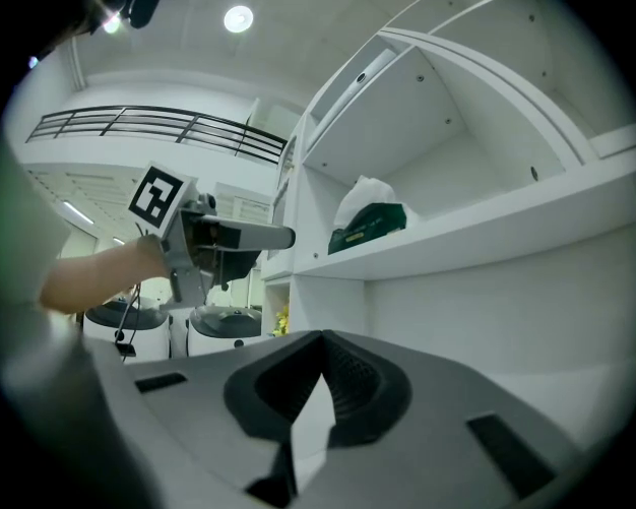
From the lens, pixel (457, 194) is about 25.3 cm away.
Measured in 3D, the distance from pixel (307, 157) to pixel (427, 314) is 49.7 cm.
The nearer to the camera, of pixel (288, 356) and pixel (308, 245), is pixel (288, 356).
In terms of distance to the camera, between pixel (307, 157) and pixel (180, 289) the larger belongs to pixel (307, 157).
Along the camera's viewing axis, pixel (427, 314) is 28.0 cm out.
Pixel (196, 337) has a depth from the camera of 65.7 cm.
